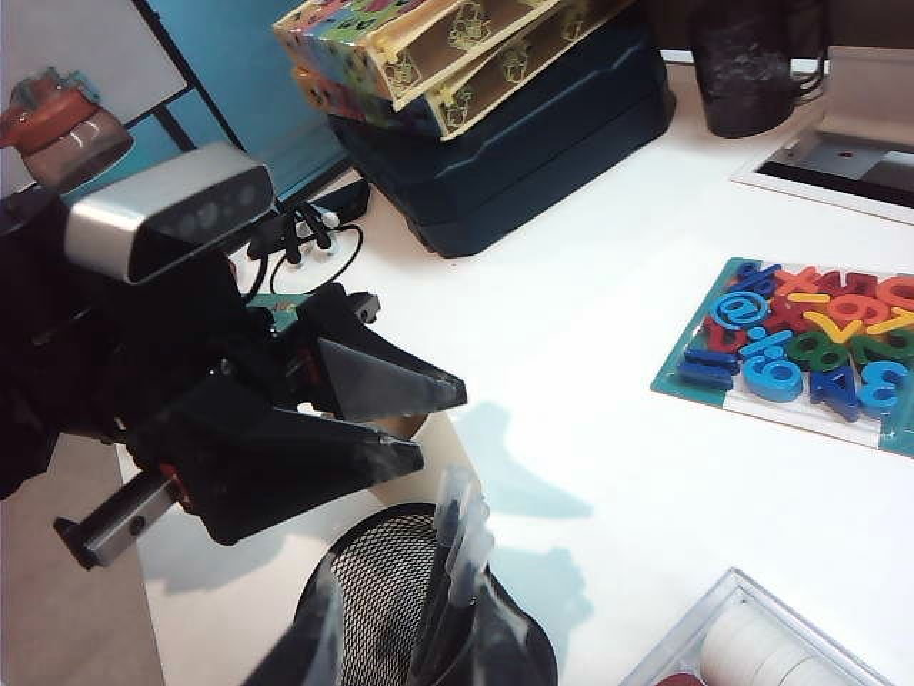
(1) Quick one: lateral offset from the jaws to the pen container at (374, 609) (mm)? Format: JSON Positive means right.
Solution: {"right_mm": -37}
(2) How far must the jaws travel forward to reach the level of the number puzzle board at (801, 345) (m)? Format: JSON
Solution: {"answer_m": 0.264}
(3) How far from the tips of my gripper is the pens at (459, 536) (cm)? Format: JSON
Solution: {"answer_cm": 15.6}
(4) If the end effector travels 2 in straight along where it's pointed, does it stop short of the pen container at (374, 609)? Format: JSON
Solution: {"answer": true}
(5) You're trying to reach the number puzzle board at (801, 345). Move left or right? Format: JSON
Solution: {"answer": "right"}
